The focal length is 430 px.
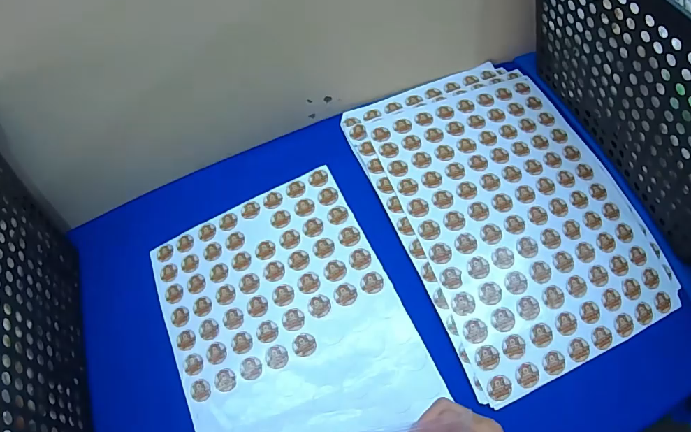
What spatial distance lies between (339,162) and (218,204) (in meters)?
0.204

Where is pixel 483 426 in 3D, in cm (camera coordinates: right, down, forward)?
(9.1, 13.6, 24.7)

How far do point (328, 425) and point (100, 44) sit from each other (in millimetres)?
629

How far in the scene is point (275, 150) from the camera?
69.8 cm

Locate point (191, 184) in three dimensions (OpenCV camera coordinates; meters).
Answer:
(-0.251, -0.054, 0.669)

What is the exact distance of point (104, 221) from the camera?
640 mm

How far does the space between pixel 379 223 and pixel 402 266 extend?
7.4 cm

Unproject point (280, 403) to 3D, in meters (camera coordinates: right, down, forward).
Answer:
(-0.081, 0.233, 0.495)

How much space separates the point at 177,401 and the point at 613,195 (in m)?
0.698

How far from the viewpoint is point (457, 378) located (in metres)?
0.474

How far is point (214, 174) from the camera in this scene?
0.676 meters

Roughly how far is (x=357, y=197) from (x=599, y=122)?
1.287 feet

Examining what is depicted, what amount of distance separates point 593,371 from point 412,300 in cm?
25.9

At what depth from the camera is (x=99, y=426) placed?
0.493 m

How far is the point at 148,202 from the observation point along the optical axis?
65.2 centimetres

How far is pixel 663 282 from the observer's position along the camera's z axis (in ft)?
1.571

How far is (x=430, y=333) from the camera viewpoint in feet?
1.670

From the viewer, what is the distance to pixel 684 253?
452 millimetres
